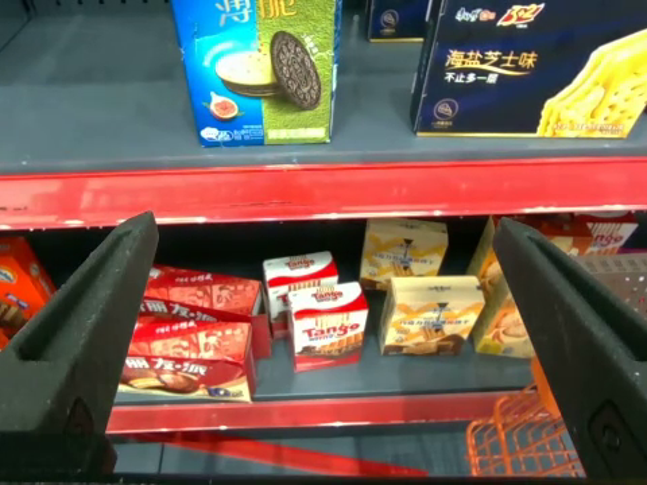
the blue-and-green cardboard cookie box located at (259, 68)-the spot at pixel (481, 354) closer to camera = the blue-and-green cardboard cookie box located at (259, 68)
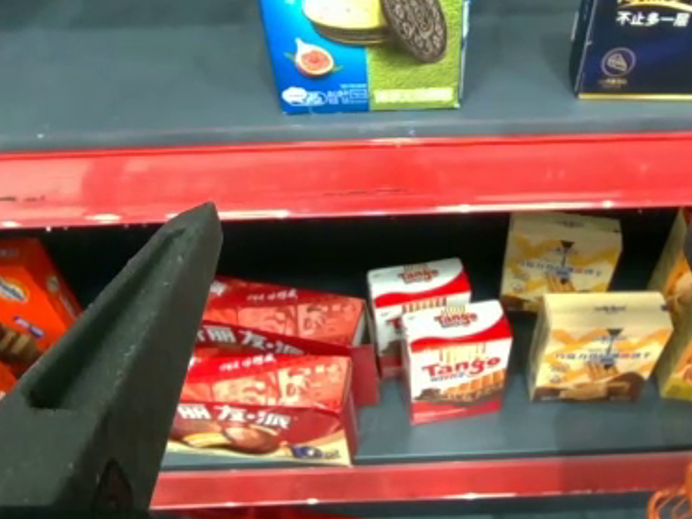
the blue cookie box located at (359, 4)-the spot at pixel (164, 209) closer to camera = the blue cookie box located at (359, 4)
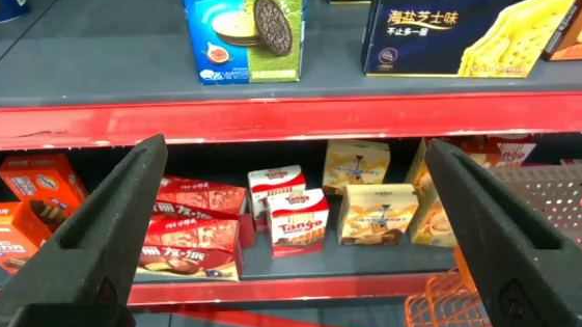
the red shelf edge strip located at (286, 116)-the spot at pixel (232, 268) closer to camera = the red shelf edge strip located at (286, 116)
